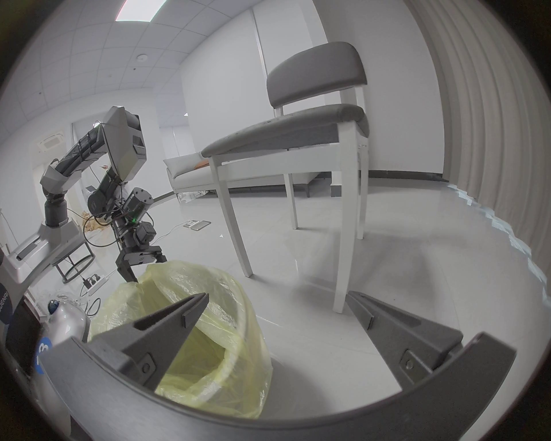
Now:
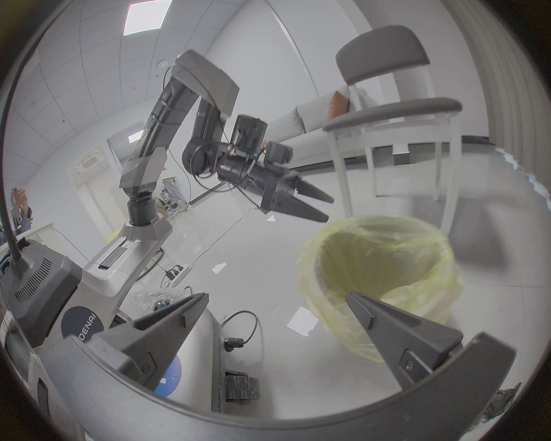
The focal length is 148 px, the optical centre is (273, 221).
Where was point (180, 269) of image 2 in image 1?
[97, 278]
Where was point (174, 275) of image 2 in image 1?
[91, 284]
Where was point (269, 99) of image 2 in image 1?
[230, 116]
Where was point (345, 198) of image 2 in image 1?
[232, 231]
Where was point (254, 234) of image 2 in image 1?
[167, 254]
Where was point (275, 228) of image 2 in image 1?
[187, 250]
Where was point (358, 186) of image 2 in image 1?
[284, 215]
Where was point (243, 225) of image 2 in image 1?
[164, 242]
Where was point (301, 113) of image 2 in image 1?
hidden
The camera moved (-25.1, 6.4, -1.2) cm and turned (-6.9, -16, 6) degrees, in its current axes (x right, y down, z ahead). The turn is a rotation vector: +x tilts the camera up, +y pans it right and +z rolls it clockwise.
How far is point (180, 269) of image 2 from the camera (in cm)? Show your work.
In image 1: (97, 278)
Lens distortion: too large to triangulate
Estimated depth: about 85.6 cm
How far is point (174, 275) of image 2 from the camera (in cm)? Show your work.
In image 1: (91, 284)
Lens distortion: too large to triangulate
Estimated depth: about 81.0 cm
